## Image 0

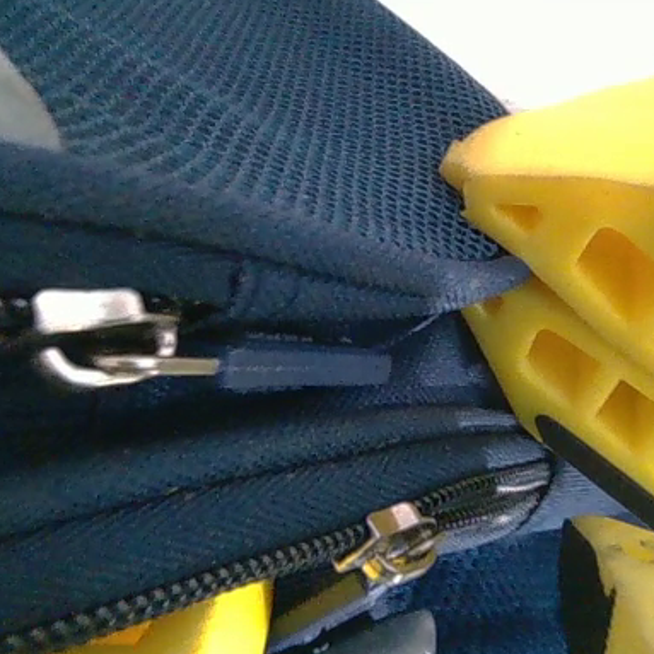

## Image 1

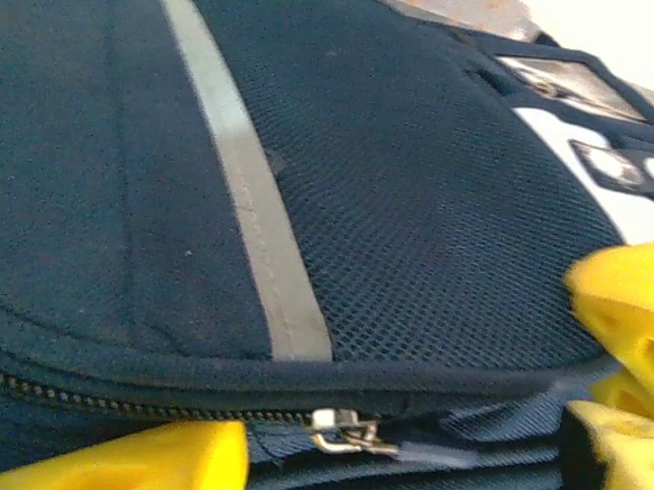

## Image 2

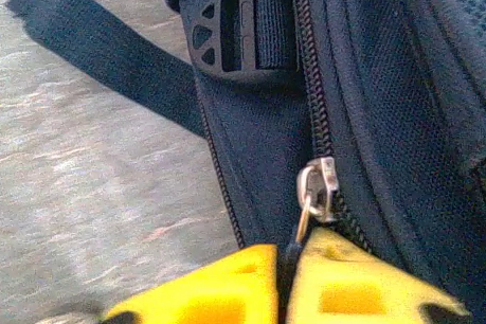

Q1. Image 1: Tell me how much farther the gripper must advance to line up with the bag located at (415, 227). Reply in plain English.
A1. For the fingertips to be even with the bag located at (415, 227), the arm must advance 3.5 centimetres.

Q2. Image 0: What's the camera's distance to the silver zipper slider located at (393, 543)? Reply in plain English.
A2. The range from the camera to the silver zipper slider located at (393, 543) is 8.6 centimetres.

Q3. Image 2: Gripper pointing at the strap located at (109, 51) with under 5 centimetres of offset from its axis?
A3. no

